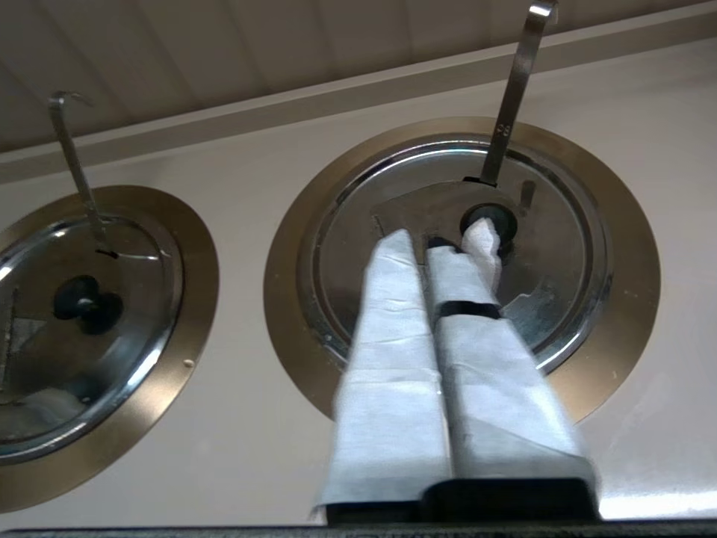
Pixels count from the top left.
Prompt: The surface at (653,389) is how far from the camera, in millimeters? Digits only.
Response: 275

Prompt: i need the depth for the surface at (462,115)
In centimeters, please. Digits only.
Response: 44.5

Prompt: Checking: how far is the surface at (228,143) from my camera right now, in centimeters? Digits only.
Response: 49.5

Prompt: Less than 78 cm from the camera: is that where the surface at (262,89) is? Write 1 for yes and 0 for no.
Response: 1

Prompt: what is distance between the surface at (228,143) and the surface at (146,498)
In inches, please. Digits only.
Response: 12.9

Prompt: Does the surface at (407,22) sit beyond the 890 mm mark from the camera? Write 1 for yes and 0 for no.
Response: 0

